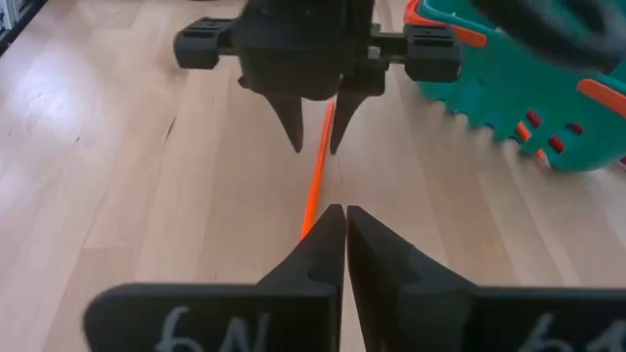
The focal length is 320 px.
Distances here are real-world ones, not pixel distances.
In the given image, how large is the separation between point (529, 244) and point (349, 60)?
0.693ft

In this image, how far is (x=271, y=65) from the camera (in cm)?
15.1

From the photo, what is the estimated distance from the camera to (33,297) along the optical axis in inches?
8.82

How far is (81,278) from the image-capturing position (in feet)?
0.761

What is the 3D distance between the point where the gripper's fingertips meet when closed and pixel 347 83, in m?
0.124

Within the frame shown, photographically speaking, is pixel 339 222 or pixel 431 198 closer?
pixel 339 222

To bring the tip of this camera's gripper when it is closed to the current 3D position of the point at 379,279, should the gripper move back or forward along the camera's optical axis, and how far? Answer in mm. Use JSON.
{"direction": "back", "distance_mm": 38}

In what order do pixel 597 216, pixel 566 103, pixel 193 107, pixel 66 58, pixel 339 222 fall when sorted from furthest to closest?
pixel 66 58
pixel 193 107
pixel 597 216
pixel 566 103
pixel 339 222

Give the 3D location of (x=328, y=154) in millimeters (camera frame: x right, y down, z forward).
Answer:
(14, -19, 298)

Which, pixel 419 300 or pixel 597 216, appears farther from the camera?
pixel 597 216

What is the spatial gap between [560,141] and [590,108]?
41 mm

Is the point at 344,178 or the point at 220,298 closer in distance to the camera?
the point at 220,298

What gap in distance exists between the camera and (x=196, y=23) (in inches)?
8.62

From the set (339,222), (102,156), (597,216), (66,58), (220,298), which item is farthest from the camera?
(66,58)

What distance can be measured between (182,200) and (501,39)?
28.1 cm

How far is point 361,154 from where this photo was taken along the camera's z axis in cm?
29.8

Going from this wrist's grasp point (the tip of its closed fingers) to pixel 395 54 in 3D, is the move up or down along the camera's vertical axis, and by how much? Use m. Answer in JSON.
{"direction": "up", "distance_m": 0.095}

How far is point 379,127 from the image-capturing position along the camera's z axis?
1.041 feet

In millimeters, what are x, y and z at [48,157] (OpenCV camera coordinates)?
(-249, -17, 296)

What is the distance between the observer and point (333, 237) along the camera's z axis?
0.082 metres

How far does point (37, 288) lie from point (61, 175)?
0.342ft

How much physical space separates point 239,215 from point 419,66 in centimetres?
17.4

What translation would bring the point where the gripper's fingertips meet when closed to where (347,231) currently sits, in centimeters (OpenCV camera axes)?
(0.0, -0.1, -0.9)

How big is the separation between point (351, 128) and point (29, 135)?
31.9 centimetres

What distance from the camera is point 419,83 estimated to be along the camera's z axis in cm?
33.3

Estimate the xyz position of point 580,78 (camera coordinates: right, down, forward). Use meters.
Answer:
(0.186, -0.067, 0.219)

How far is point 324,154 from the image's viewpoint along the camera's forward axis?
298 millimetres
